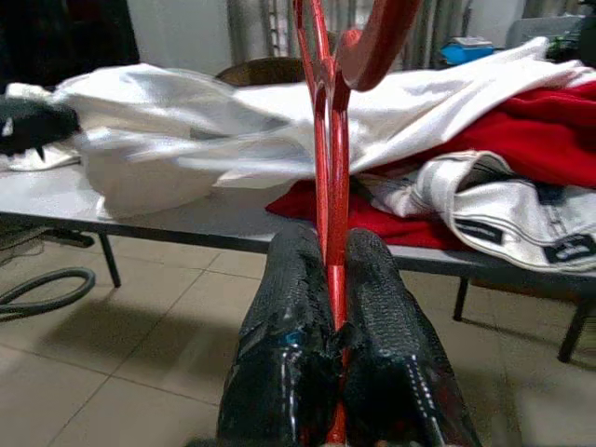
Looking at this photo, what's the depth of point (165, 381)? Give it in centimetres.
108.9 cm

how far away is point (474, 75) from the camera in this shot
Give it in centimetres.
40.3 cm

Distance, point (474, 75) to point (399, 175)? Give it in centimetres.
13.3 cm

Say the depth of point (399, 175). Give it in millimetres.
414 mm

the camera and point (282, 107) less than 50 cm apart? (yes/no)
yes

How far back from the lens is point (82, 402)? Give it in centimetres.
104.3 cm

